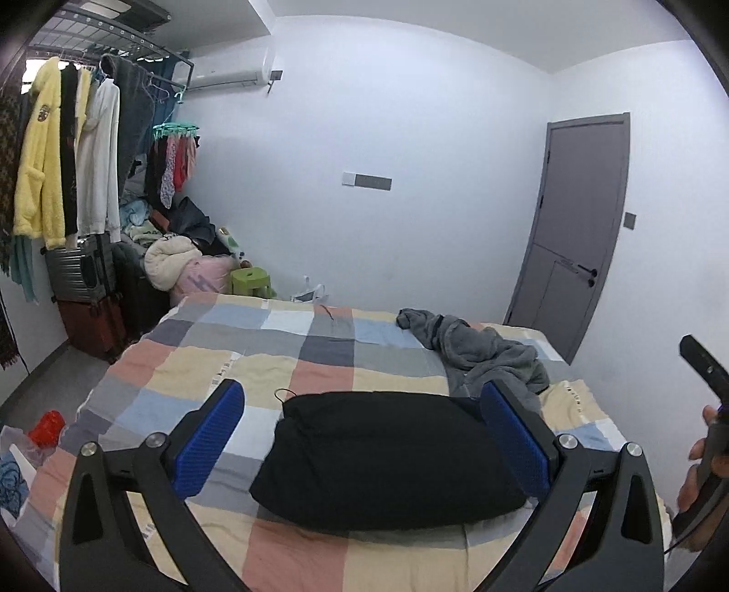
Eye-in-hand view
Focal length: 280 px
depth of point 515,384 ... 2.3 feet
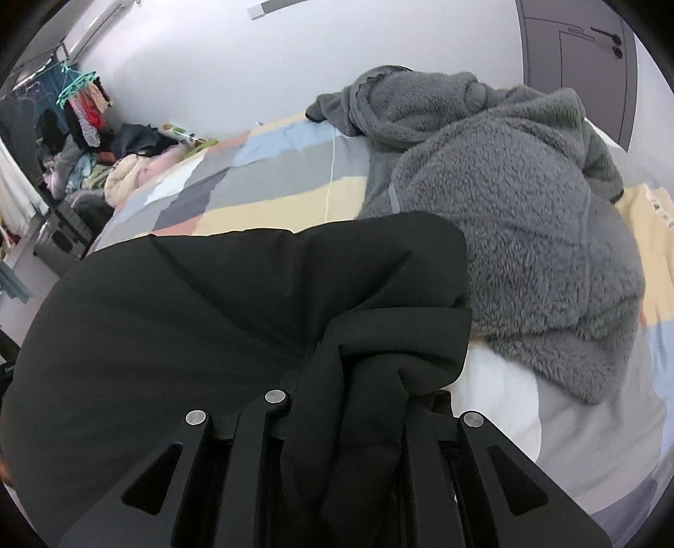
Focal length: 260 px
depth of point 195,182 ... 1.7 feet
